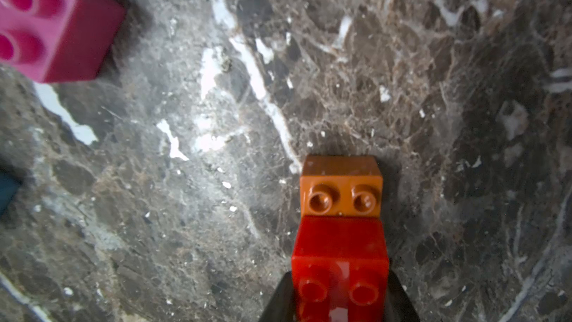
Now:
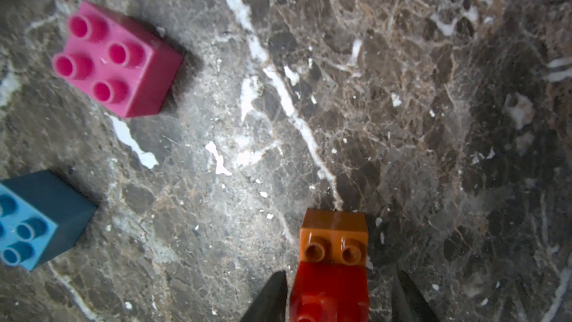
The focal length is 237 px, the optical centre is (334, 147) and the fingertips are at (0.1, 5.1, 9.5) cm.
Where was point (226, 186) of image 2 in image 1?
[182, 172]
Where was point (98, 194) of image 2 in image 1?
[20, 169]
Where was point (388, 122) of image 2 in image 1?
[373, 118]
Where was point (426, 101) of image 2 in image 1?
[417, 99]
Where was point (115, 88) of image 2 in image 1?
[21, 43]
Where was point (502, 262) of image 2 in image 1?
[471, 268]
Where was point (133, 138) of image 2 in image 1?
[62, 106]
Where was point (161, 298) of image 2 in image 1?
[107, 285]
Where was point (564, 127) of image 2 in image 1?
[554, 142]
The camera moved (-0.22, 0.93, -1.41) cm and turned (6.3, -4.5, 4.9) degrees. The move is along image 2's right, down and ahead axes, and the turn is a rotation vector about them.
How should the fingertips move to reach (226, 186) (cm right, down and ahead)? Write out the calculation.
Match in image 1: (182, 172)
Lens distortion: small
With the camera's turn undone = (182, 172) rotated by (-6.3, 4.5, -4.9) degrees = (208, 209)
Disparity in y = 209 - 186 = 23 px
Pixels from centre = 209 - 147 = 62 px
Depth = (focal length * move down - pixels from centre * move ahead) / disparity = (237 * 0.93 - 62 * (-1.41)) / 23 = (220.41 - (-87.42)) / 23 = 307.83 / 23 = 13.4 cm
Right of the camera ~ -6.1 cm
Down from the camera ~ 2.0 cm
From the fingertips = (right, down, depth) - fingertips = (-6.1, 2.0, 13.4) - (0.1, 5.1, 9.5) = (-6.2, -3.1, 3.9) cm
Would closing now pinch that exact spot? no
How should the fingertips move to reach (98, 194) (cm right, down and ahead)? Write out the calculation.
Match in image 1: (20, 169)
Lens distortion: small
With the camera's turn undone = (20, 169) rotated by (-6.3, 4.5, -4.9) degrees = (65, 217)
Disparity in x = 65 - 98 = -33 px
Pixels from centre = 65 - 334 = -269 px
Depth = (focal length * move right - pixels from centre * move ahead) / disparity = (237 * (-0.22) - (-269) * (-1.41)) / (-33) = (-52.14 - 379.29) / (-33) = -431.43 / (-33) = 13.1 cm
Right of the camera ~ -13.1 cm
Down from the camera ~ 2.4 cm
From the fingertips = (right, down, depth) - fingertips = (-13.1, 2.4, 13.1) - (0.1, 5.1, 9.5) = (-13.2, -2.7, 3.6) cm
Would closing now pinch that exact spot? no
